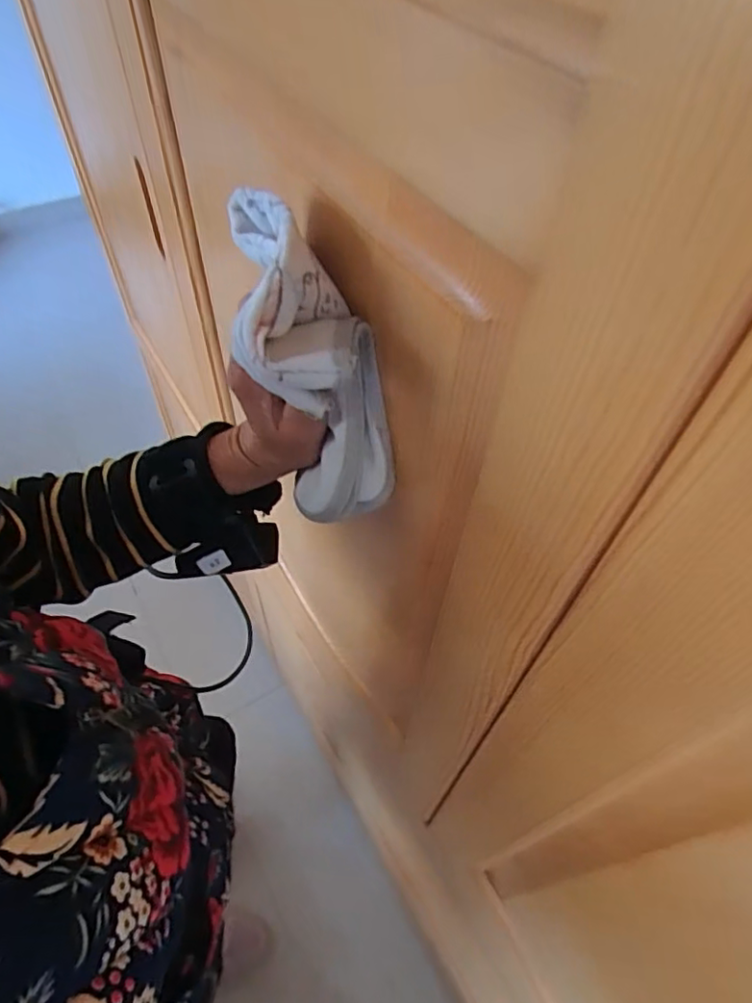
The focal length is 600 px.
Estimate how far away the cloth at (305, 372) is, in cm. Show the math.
Opposite edges: (233, 190), (374, 510)
Real span ≈ 17.6 cm
Span in the image = √((374 - 233)² + (510 - 190)²) = 350 px
Depth = focal length · real span / span in the image = 600 · 17.6 / 350 = 30.2 cm
